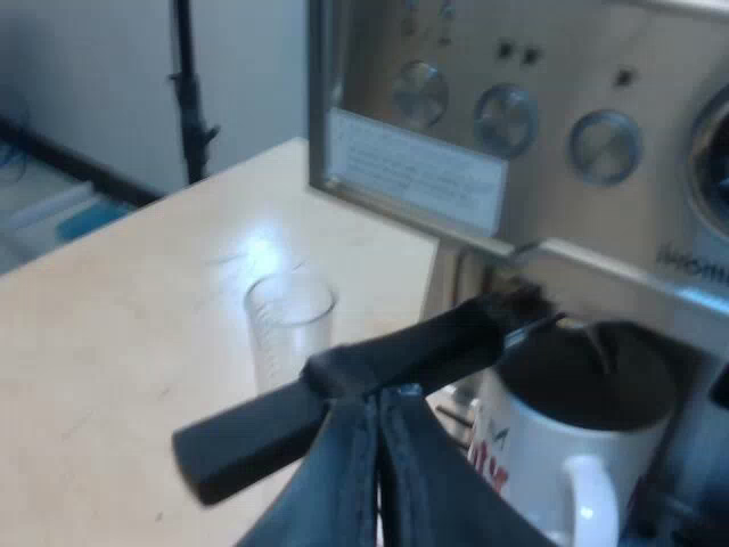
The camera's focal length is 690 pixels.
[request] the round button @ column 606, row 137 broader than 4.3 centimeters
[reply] No
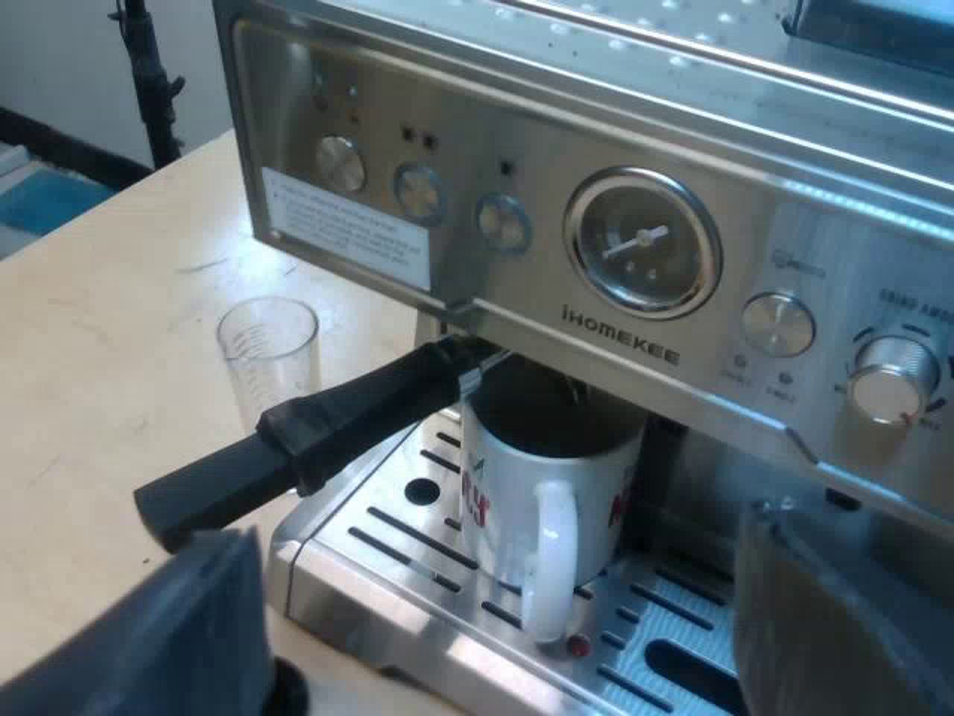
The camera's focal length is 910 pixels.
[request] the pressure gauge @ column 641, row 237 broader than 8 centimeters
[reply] No
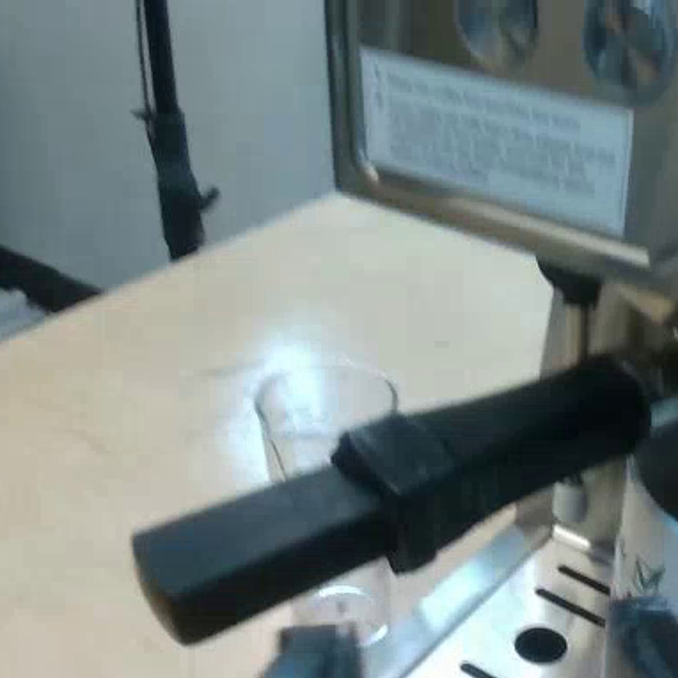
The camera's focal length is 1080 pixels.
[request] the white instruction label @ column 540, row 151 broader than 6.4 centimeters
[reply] No
